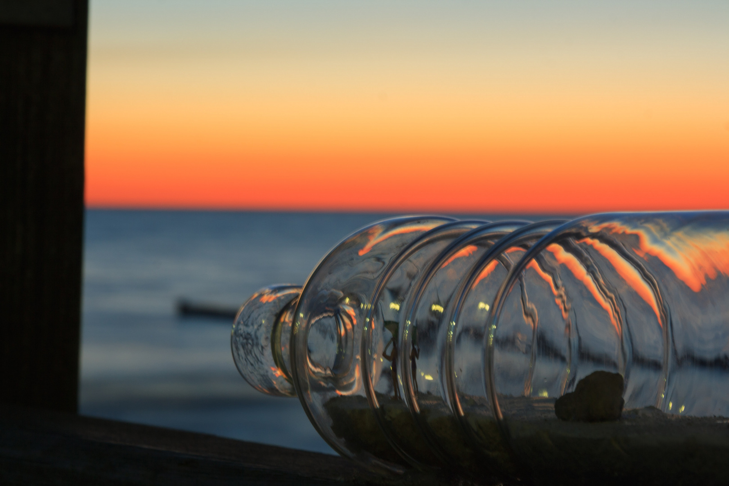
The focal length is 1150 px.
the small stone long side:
0.8 in
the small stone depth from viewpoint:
13.3 in
